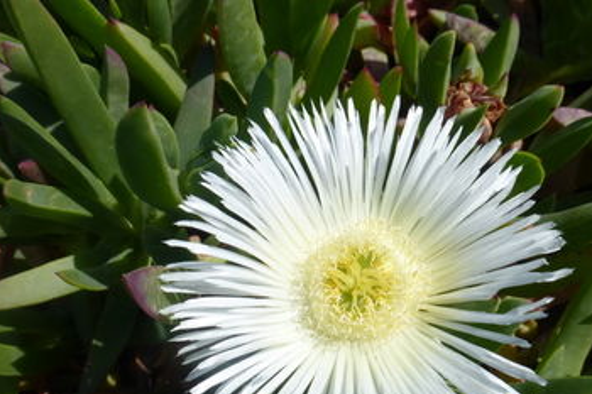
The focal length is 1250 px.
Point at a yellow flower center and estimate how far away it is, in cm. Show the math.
Position in the image: (361, 284)
Edge pixels: (301, 318), (411, 256)
Apparent size = √((411 - 301)² + (318 - 256)²) = 126 px
Physical size ≈ 2.6 cm
Depth = focal length · physical size / apparent size = 1250 · 2.6 / 126 = 25.8 cm
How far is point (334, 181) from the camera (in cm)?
24.0
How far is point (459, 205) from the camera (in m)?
0.233
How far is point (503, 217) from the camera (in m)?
0.224
